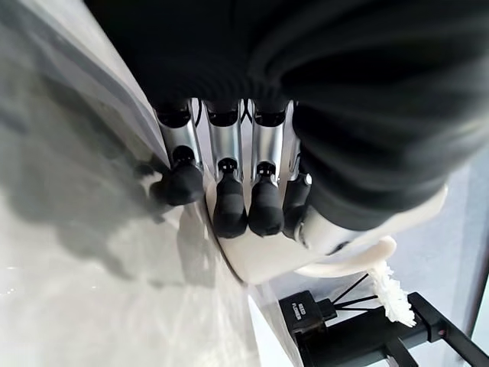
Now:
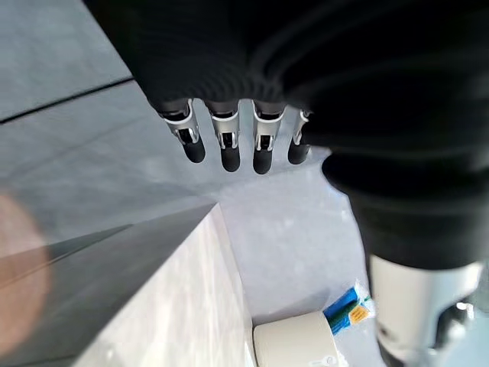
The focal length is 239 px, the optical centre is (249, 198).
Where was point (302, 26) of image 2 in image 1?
on the gripper
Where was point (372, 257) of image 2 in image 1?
on the gripper
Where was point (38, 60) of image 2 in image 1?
out of view
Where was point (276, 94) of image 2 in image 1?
on the gripper
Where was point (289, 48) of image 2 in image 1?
on the gripper
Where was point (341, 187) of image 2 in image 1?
on the gripper
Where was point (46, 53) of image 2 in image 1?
out of view
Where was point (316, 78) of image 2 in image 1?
on the gripper
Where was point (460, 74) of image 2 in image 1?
on the gripper
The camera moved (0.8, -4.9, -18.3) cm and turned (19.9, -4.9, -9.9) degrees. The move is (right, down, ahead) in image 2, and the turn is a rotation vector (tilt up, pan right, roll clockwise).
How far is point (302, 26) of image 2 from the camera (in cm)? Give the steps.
In image 1: it moves with the camera, so can't triangulate
Depth ≈ 4.3 cm
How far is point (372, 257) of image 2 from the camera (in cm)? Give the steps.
In image 1: it moves with the camera, so can't triangulate
Depth ≈ 8.1 cm
